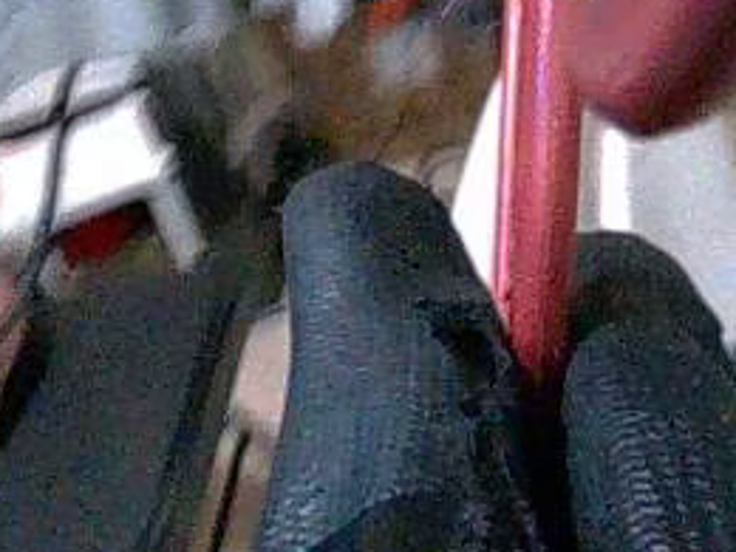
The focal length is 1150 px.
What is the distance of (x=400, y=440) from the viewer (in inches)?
2.51

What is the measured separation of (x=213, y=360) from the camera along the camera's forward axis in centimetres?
94.1

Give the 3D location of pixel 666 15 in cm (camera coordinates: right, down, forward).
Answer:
(1.6, -1.4, 6.0)

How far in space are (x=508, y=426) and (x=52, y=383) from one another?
94.3cm

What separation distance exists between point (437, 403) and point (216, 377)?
0.885m

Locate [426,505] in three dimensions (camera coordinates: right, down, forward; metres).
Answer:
(0.003, 0.012, 0.061)

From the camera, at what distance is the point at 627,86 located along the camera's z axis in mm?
64

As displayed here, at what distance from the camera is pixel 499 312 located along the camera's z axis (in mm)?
79

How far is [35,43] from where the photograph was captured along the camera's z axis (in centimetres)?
31.0

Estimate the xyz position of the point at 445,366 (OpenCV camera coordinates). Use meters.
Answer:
(0.005, 0.005, 0.069)

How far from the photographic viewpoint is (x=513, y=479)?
0.065 m

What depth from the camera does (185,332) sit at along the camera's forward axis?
0.964 metres

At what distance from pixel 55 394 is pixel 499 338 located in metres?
0.930

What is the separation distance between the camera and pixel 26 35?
307 mm

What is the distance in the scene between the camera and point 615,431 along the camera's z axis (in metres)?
0.068
